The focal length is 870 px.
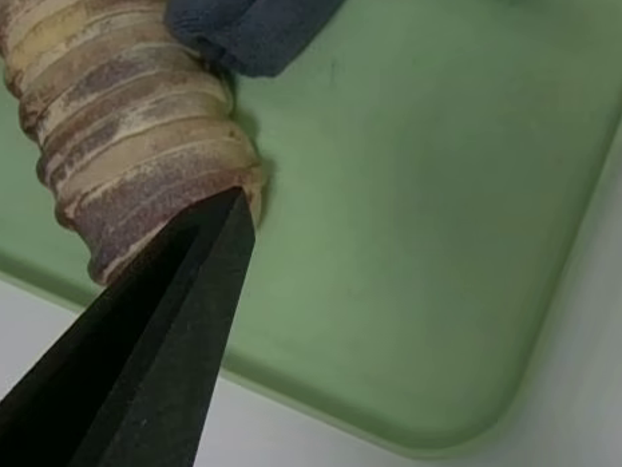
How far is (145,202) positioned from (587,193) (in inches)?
5.65

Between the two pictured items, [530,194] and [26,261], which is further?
[26,261]

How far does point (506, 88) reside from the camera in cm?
29.7

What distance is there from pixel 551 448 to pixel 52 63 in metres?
0.207

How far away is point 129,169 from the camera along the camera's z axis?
29.6 centimetres

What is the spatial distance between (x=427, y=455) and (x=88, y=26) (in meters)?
0.181

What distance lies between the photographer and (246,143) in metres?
0.315

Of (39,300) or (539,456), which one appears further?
(39,300)

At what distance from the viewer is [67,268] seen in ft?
1.140

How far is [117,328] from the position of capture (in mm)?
97

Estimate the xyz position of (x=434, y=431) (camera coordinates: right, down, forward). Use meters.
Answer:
(0.041, 0.066, 0.287)

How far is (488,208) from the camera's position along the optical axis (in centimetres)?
29.2

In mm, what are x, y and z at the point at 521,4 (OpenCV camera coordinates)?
(74, -81, 300)

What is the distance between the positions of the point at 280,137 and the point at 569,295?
11.9cm

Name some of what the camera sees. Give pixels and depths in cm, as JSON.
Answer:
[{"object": "tray", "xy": [446, 233], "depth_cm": 29.6}]

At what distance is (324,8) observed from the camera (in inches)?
12.00

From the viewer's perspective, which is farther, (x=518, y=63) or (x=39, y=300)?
(x=39, y=300)

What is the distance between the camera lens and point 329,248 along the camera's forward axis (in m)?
0.311
